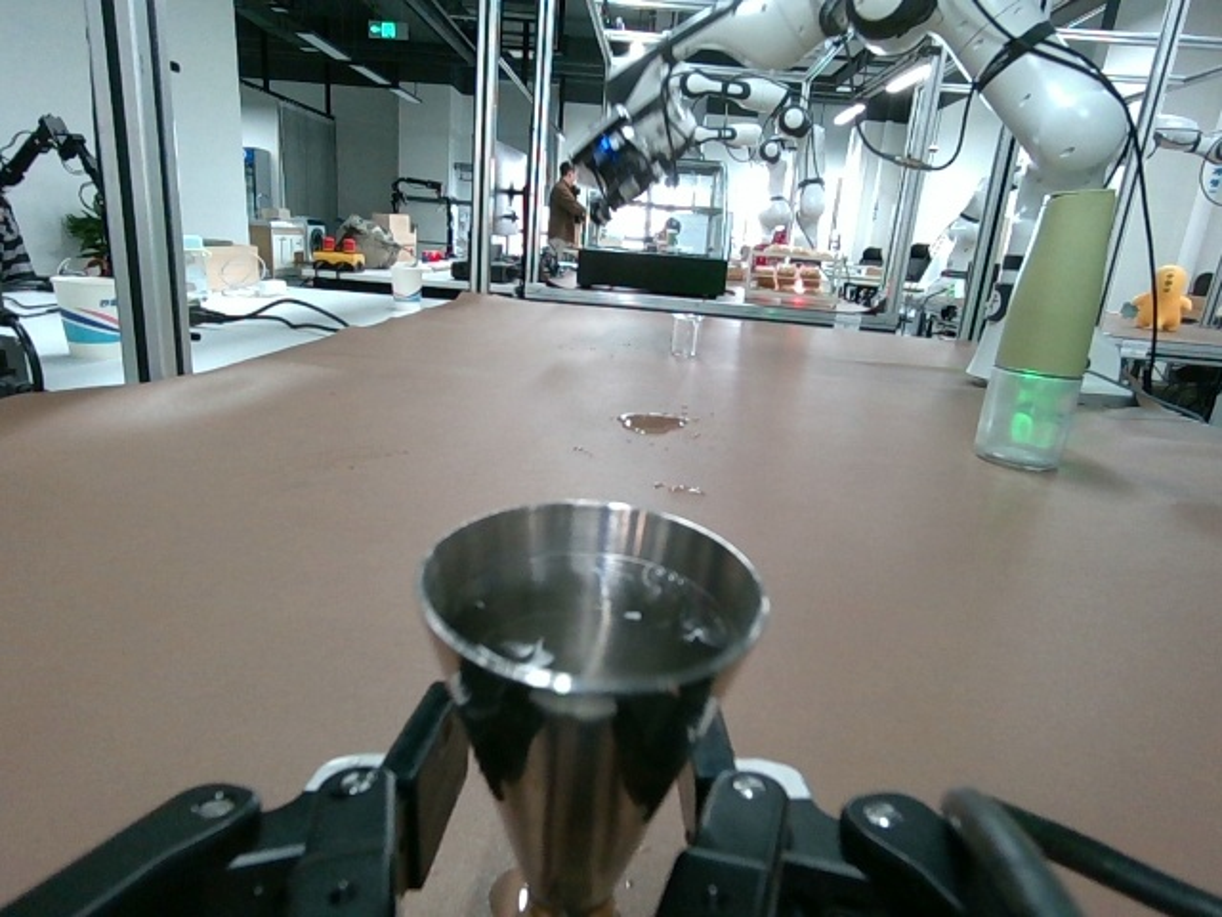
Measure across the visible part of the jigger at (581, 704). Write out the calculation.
Physical size ≈ 4.6 cm
Endpoints: (470, 743), (753, 644)
Size in the image = √((753 - 470)² + (743 - 644)²) = 300 px
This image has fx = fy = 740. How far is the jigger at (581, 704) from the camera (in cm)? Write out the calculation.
Distance = focal length × physical size / size in the image = 740 × 4.6 / 300 = 11.3 cm
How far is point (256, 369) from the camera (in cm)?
78.0
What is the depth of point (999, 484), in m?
0.600
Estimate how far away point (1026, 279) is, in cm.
63.6
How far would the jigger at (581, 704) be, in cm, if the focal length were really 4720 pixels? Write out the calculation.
Distance = focal length × physical size / size in the image = 4720 × 4.6 / 300 = 72.4 cm
